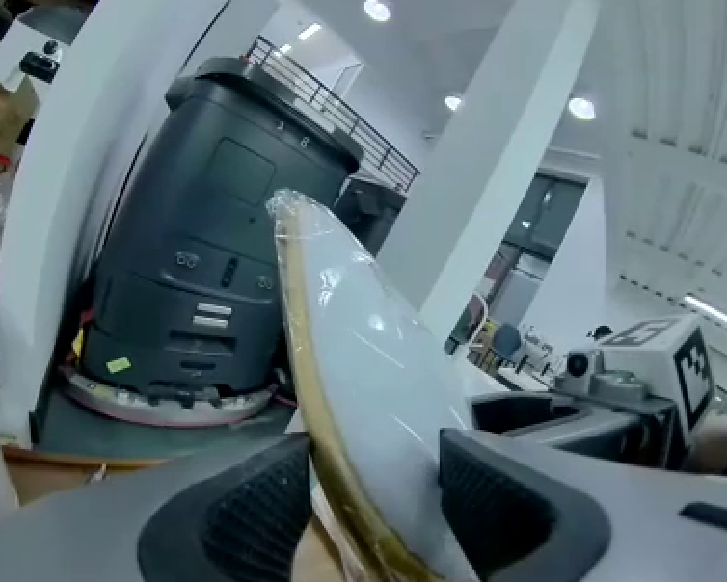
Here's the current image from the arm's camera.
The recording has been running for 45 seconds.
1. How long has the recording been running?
45 seconds
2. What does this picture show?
A gripper's jaws are around a pale, plastic-wrapped item in a white indoor space, with a large dark bin-like container behind it.
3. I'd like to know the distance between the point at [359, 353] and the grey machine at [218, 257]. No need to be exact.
My estimate is 72 centimeters.
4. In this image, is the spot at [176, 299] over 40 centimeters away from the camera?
Yes
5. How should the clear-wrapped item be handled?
Hold it gently but firmly so the plastic doesn't slip or tear.
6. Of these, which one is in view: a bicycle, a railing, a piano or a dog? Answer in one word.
Railing
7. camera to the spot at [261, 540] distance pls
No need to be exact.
6 centimeters from the camera.
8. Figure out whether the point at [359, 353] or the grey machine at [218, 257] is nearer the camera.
It looks like the point at [359, 353] is nearer.
